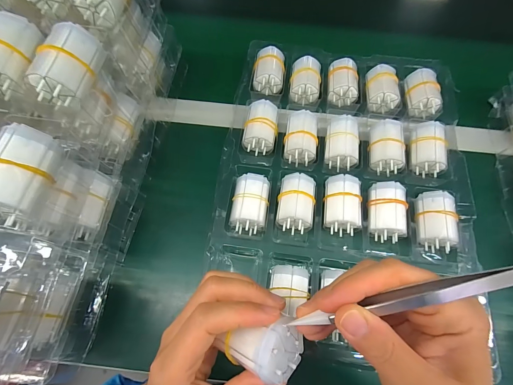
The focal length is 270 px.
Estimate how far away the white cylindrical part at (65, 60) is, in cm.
21.6
